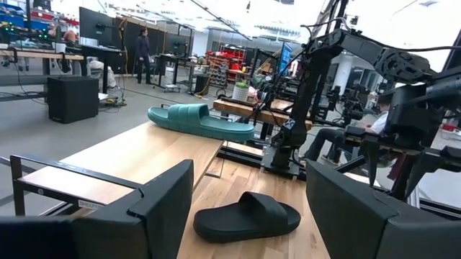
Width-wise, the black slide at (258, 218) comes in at ninety-nine millimetres.
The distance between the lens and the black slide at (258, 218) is four hundred eighty-one millimetres.
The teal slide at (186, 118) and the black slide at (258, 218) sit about two hundred seventy-five millimetres from each other.
